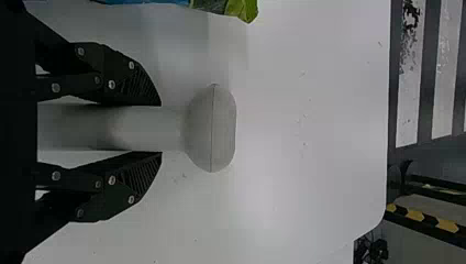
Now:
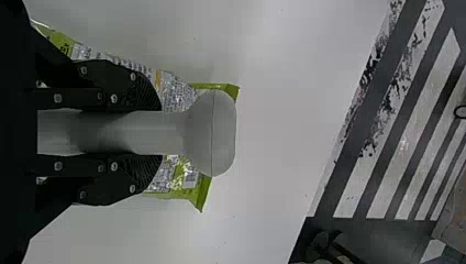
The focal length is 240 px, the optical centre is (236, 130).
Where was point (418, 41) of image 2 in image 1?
out of view
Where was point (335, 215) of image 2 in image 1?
[398, 144]
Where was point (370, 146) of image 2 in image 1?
[408, 58]
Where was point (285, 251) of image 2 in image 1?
[381, 127]
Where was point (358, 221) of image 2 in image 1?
[425, 144]
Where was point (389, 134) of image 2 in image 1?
[424, 40]
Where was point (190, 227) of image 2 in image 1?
[254, 88]
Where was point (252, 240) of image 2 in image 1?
[337, 110]
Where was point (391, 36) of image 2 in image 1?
out of view
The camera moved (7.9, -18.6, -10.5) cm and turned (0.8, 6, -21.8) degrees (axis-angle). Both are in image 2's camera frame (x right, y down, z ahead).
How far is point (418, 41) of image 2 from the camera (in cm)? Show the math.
In image 1: out of view, so can't triangulate
Estimated depth ≈ 219.1 cm
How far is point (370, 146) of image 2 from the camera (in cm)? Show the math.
In image 1: (408, 58)
Lens distortion: small
Corrected for the turn = (408, 58) rotated by (-0.8, -6, 21.8) degrees = (385, 126)
Shift in y = 126 - 146 = -20 px
Pixels from centre = 126 - 130 = -4 px
Depth = (focal length × move down - pixels from centre × move ahead) / shift = (240 × (-18.6) - (-4) × (-10.5)) / (-20) = (-4464 - 42) / (-20) = -4506 / (-20) = 225.3 cm
